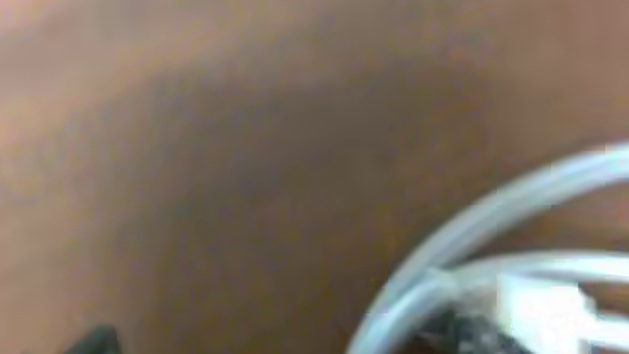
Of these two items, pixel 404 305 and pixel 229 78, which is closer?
pixel 404 305

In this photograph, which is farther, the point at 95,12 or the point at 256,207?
the point at 95,12

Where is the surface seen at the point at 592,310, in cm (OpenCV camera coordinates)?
(5.3, 2.6, 10.8)

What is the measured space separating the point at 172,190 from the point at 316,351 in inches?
1.96

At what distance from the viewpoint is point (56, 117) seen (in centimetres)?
13.8

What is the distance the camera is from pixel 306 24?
0.447 feet

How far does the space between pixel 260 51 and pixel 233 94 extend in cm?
1.3

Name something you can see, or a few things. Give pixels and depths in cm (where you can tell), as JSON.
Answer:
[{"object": "small plug", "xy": [543, 322], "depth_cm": 10.5}, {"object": "white cable", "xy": [551, 261]}]

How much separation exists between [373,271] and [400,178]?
0.070 ft

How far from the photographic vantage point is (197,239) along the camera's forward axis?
0.125 metres

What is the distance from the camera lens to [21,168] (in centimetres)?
13.6

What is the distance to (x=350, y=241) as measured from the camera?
12.0 cm

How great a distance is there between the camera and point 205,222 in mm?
126

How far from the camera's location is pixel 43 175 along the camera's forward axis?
135 millimetres

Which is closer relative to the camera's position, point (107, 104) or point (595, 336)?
point (595, 336)

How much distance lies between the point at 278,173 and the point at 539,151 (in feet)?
0.186

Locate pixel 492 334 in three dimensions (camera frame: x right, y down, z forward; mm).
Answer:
(28, 25, 88)

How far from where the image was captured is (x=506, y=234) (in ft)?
0.373
